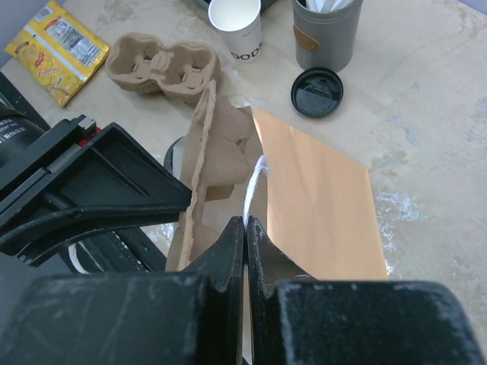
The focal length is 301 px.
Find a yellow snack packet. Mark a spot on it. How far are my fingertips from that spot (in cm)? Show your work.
Where the fingertips would meet: pixel (246, 223), depth ≈ 14.9 cm
Yellow snack packet: pixel (57, 50), depth ≈ 66.5 cm
Ahead = object depth − fingertip depth = 66.5 − 14.9 = 51.6 cm
Right of the fingertips ≈ -43.1 cm
Down from the fingertips ≈ -32.7 cm
Total distance = √(ahead² + right² + down²) = √(51.6² + (-43.1)² + (-32.7)²) = 74.8 cm
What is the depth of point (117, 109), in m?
0.630
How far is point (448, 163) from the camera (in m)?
0.485
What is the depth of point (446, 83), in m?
0.512
